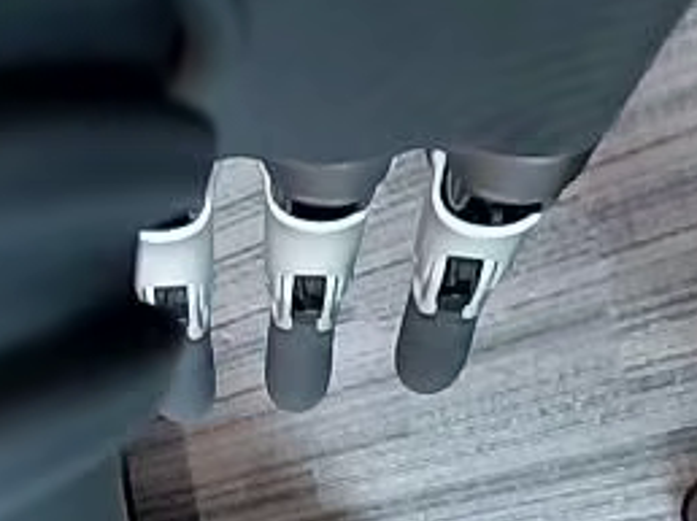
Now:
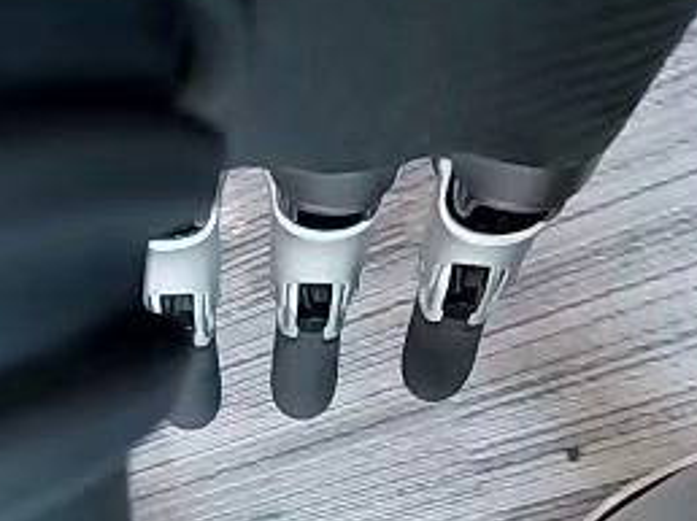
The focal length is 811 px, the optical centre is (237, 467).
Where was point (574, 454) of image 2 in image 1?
out of view
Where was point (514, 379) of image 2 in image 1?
[682, 288]
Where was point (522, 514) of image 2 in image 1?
[680, 437]
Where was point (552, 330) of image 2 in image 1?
out of view
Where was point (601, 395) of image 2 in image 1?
out of view
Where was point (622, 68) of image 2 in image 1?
on the gripper
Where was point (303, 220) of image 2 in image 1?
on the gripper
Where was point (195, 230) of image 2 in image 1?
on the gripper
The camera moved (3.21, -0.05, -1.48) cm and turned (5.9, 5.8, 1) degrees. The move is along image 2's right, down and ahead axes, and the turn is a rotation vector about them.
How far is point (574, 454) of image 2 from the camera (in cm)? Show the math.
Match in image 1: out of view, so can't triangulate
Estimated depth ~ 53.6 cm
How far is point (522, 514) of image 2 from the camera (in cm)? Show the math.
Match in image 1: (680, 437)
Lens distortion: small
Corrected for the turn = (680, 437) rotated by (-5.9, -5.8, -1) degrees = (579, 513)
Shift in x = 579 - 522 = 57 px
Pixels from centre = 579 - 237 = 342 px
Depth = (focal length * move right - pixels from centre * move ahead) / shift = (811 * 3.21 - 342 * (-1.48)) / 57 = (2603.31 - (-506.16)) / 57 = 3109.47 / 57 = 54.6 cm
